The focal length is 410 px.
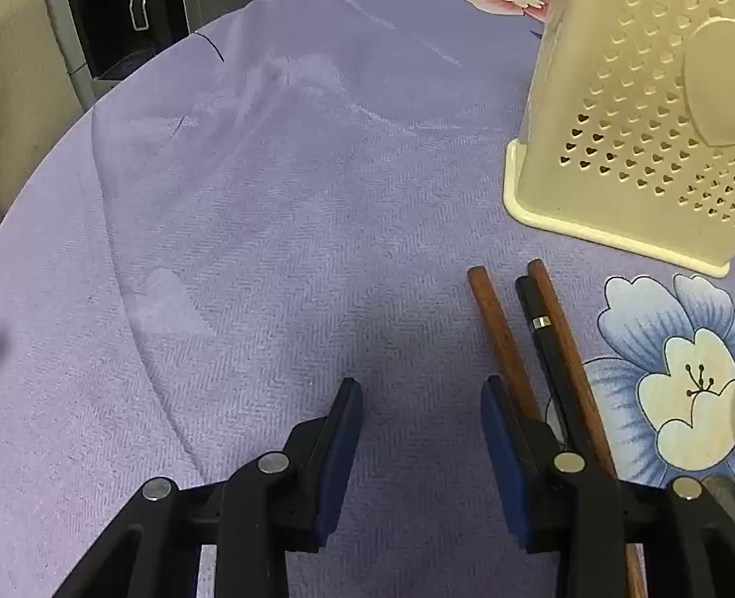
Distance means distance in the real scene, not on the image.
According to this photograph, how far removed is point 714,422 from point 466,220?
14.2cm

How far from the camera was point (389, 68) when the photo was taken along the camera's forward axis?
23.4 centimetres

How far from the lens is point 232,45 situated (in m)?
0.260

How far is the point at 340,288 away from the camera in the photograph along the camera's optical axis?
0.499 ft

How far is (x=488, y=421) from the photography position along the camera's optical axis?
10.6 cm

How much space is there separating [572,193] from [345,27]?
9.23 inches

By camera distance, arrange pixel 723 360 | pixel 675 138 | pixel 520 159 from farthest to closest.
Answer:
1. pixel 520 159
2. pixel 723 360
3. pixel 675 138

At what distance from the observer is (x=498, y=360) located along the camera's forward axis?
135 millimetres

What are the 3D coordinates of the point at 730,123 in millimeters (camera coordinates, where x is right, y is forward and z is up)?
(124, 87, 62)

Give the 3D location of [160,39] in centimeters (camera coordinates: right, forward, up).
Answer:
(-36.5, 50.5, 42.0)

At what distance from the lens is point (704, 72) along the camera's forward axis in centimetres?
7.8

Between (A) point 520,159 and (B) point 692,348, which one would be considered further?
(A) point 520,159

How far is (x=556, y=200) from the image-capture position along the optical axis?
15.4 cm

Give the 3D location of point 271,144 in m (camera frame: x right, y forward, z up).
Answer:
(-0.052, 0.196, 0.079)

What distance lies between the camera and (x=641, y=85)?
0.310ft

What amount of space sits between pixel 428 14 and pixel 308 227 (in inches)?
10.26

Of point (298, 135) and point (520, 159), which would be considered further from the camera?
point (298, 135)

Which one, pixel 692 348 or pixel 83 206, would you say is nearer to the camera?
pixel 692 348

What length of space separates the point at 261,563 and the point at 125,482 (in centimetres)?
9.8

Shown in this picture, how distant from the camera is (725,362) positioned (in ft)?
0.414

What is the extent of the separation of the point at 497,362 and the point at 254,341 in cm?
8.8

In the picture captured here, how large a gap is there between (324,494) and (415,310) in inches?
3.40

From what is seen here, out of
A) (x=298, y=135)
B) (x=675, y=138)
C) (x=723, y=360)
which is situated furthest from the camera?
(x=298, y=135)
